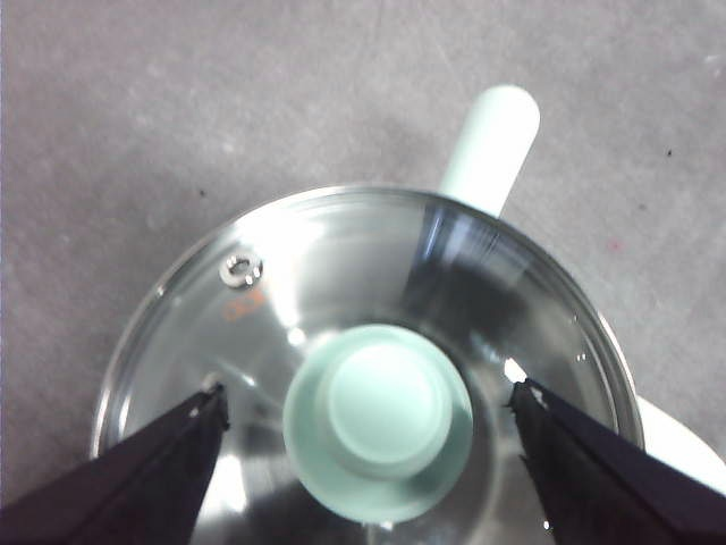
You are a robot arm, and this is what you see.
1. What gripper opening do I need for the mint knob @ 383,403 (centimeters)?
4.8 cm
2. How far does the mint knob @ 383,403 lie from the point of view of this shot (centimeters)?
11.3 cm
